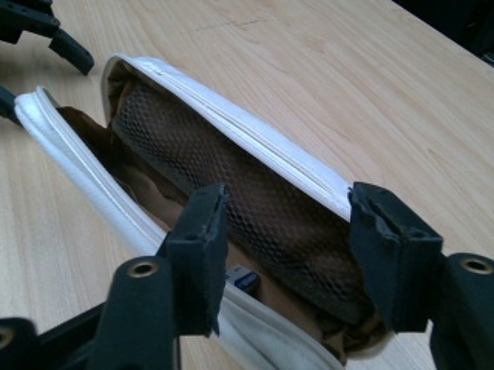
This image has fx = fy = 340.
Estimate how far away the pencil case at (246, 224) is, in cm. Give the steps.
Physical size ≈ 21.7 cm
Edge pixels: (103, 77), (365, 347)
Apparent size = √((365 - 103)² + (347 - 77)²) = 376 px
Depth = focal length × physical size / apparent size = 340 × 21.7 / 376 = 19.6 cm
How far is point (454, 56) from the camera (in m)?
0.41
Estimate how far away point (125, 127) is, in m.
0.21
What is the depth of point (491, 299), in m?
0.06
